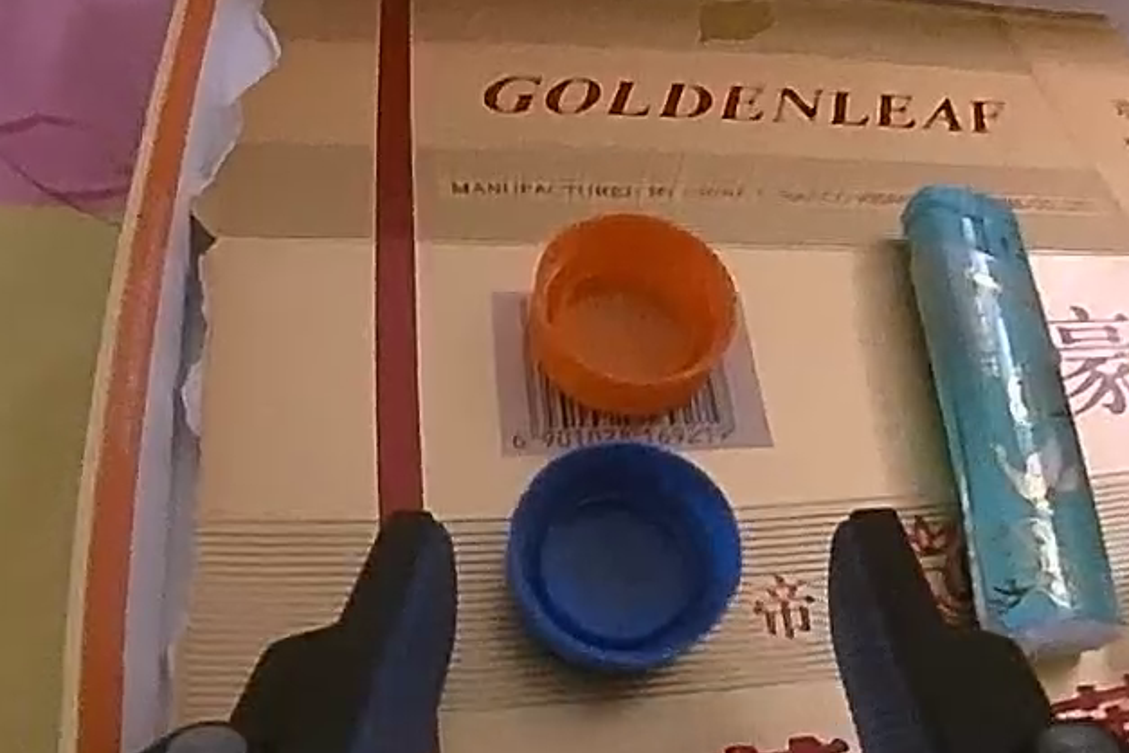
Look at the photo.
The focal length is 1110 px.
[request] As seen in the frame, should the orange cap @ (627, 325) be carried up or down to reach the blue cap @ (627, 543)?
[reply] down
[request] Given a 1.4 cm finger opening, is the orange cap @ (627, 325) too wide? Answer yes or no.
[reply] yes
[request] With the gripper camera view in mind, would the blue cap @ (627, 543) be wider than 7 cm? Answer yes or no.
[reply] no
